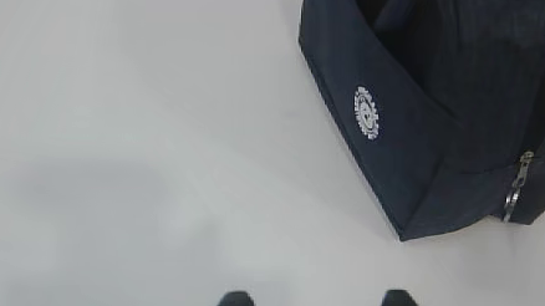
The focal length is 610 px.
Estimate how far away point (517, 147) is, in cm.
30.8
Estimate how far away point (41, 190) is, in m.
0.376
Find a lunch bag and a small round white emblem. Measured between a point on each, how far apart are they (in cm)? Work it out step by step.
Lunch bag: at (453, 56), depth ≈ 26.6 cm
Small round white emblem: at (366, 112), depth ≈ 36.4 cm
Difference in the image plane ≈ 3.2 cm
Depth difference = 36.4 - 26.6 = 9.8 cm
Total distance = sqrt(difference in the image plane^2 + depth difference^2) = sqrt(3.2^2 + 9.8^2) = 10.3 cm
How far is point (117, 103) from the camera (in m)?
0.425
